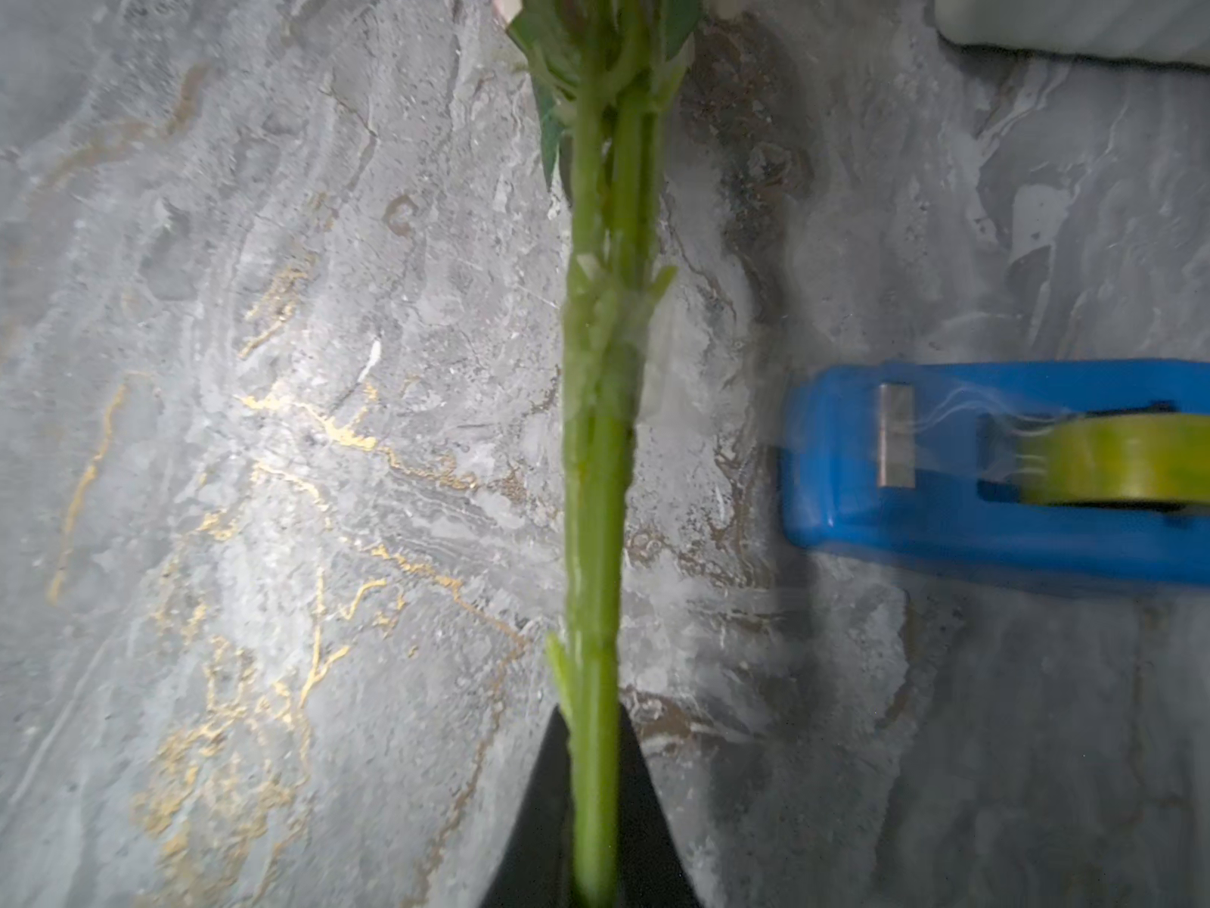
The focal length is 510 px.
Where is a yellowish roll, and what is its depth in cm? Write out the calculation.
Pixel: (1184, 461)
Endpoints: (1143, 506), (1149, 413)
Size in the image = √((1149 - 1143)² + (506 - 413)²) = 93 px
Actual size ≈ 2.0 cm
Distance from the camera = focal length × actual size / size in the image = 510 × 2.0 / 93 = 11.0 cm
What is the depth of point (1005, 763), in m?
0.154
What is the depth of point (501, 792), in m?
0.146
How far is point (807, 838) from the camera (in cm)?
14.8
